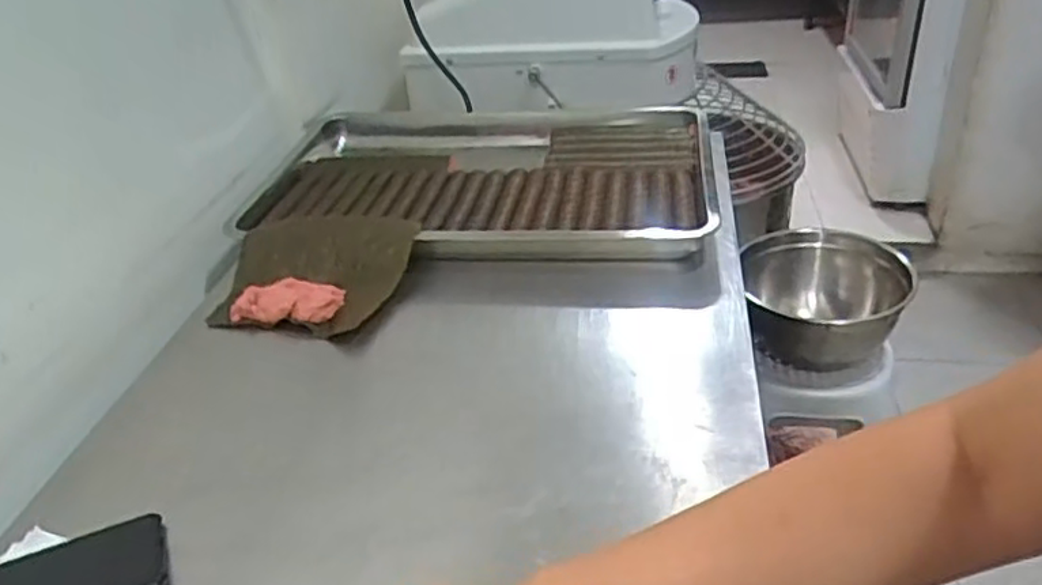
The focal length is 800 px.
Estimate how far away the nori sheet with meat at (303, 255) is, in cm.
91.2
